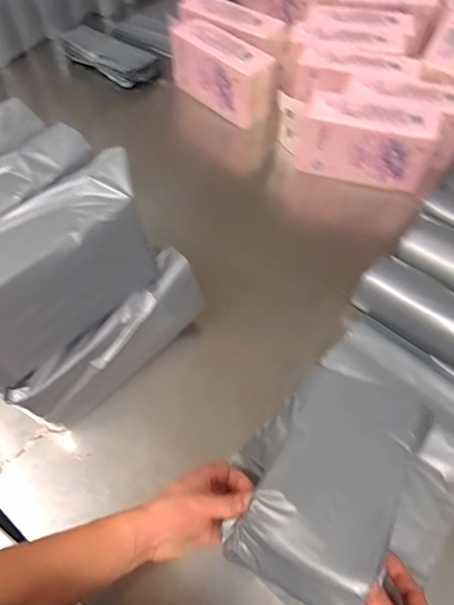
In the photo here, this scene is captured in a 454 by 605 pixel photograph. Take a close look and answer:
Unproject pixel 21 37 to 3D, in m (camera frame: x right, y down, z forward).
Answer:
(-0.528, -0.682, 1.107)

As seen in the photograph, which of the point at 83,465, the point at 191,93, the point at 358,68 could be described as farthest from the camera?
the point at 191,93

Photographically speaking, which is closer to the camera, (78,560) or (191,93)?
(78,560)

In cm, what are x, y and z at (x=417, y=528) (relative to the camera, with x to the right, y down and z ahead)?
(23.7, 28.2, 53.6)

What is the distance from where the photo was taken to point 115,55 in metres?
1.198

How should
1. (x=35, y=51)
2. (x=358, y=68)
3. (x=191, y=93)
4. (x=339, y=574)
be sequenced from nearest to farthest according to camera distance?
(x=339, y=574) → (x=358, y=68) → (x=191, y=93) → (x=35, y=51)

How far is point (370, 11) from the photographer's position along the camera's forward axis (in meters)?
1.050

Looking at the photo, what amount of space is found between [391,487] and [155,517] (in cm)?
25.1

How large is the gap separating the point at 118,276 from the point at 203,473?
0.253m

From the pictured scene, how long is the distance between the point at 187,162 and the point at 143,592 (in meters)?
0.911

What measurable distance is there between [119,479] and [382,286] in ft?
1.534

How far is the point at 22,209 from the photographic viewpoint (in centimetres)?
47.1

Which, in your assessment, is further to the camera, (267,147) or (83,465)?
(267,147)

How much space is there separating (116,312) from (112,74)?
761mm

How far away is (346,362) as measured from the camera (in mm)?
630

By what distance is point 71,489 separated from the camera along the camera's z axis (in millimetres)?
561

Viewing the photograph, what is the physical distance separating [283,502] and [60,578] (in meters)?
0.214

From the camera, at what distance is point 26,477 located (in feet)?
1.870

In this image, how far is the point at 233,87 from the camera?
915mm

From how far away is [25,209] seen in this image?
1.546 feet

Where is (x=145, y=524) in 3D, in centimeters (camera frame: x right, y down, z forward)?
(-8.3, 22.5, 43.6)

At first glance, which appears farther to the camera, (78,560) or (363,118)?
(363,118)

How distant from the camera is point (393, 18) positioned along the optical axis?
40.77 inches
